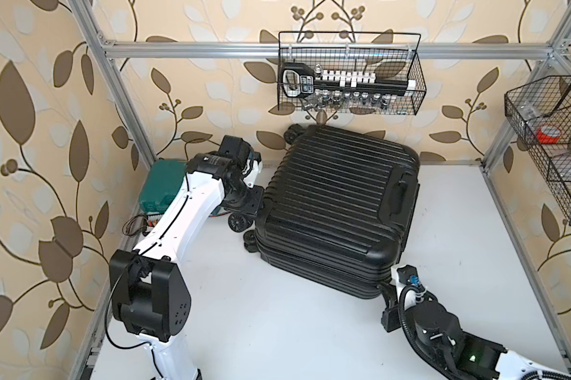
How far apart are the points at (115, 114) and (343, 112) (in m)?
0.71
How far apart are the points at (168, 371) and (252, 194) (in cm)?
38.2
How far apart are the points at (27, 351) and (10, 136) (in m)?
0.43
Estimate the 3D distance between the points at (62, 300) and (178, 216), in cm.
50.7
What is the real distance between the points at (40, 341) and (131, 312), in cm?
43.3
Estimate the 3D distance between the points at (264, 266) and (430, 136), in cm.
70.6
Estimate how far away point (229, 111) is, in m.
1.11
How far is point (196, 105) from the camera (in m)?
1.10
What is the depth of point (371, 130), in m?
1.16
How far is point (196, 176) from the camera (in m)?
0.60
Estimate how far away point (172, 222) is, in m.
0.53
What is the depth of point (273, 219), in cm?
85.1
